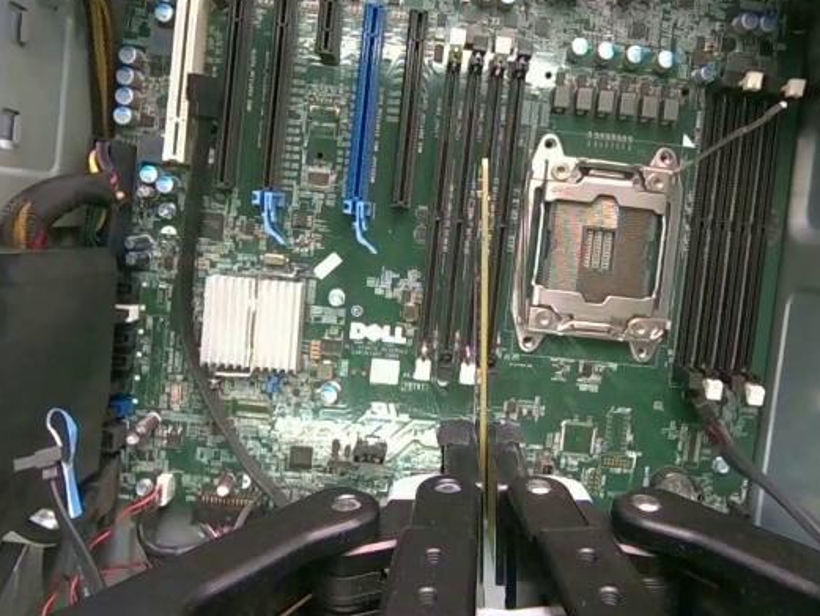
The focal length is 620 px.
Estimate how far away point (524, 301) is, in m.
0.296
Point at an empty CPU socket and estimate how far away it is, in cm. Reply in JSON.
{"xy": [602, 243], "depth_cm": 29.6}
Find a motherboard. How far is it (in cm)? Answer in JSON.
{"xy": [325, 226], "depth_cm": 29.3}
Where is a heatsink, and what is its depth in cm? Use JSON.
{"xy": [254, 323], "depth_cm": 28.8}
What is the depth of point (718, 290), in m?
0.299
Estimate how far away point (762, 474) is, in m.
0.258
